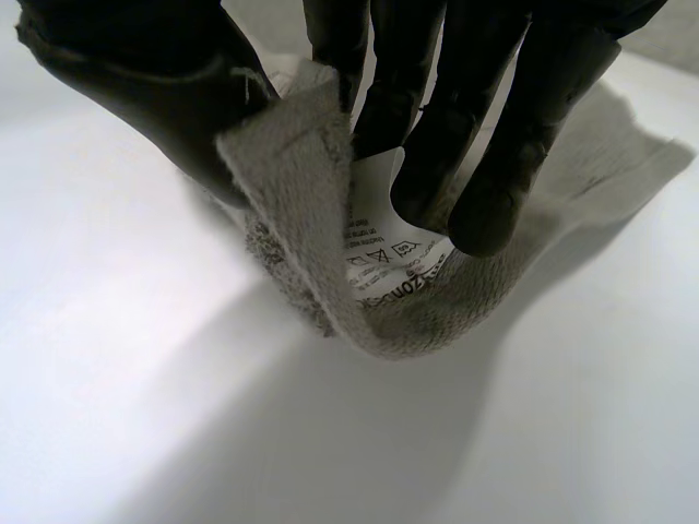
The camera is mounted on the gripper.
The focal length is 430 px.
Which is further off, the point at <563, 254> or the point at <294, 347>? the point at <563, 254>
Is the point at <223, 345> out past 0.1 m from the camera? yes
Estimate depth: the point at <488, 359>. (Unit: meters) Estimated at 0.278 m.
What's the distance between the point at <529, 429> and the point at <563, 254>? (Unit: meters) It's about 0.136 m.
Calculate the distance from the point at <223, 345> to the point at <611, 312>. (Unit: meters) Around 0.270 m, point to point.
